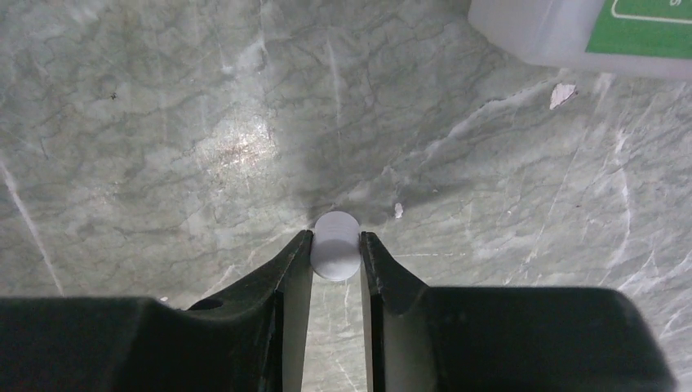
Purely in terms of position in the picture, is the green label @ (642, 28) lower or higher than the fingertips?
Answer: higher
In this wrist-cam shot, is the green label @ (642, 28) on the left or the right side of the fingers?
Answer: right
